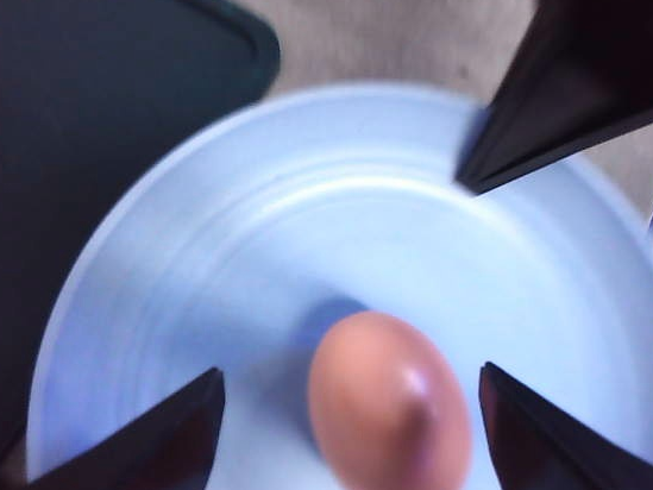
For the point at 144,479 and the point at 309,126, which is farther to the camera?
the point at 309,126

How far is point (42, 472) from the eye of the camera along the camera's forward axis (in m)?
0.158

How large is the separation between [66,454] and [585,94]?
182 mm

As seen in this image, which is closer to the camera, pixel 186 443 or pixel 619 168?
pixel 186 443

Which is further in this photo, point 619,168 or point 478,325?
point 619,168

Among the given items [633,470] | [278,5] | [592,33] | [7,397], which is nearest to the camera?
[633,470]

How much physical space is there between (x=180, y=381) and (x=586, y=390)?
145 mm

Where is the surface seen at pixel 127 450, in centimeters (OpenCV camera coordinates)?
(-3.2, 3.3, 8.9)

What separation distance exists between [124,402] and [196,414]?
87mm

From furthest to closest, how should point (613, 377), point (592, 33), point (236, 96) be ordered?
point (236, 96) → point (613, 377) → point (592, 33)

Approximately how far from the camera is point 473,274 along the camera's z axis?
206 millimetres

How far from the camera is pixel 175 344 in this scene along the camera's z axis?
0.641ft

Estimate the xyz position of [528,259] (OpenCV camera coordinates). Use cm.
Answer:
(7.8, 0.6, 20.5)

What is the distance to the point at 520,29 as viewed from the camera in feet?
1.064

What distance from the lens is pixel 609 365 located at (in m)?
0.191

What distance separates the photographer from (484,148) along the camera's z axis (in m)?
0.181

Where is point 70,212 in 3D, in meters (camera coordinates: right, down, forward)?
(-0.119, -0.015, 0.262)

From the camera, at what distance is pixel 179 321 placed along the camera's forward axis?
0.646 ft

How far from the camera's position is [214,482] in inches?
7.65

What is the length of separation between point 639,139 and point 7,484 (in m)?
0.358

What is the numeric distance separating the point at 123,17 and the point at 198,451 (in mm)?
262

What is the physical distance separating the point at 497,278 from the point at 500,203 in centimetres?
2.9

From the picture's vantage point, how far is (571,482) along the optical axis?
0.081m
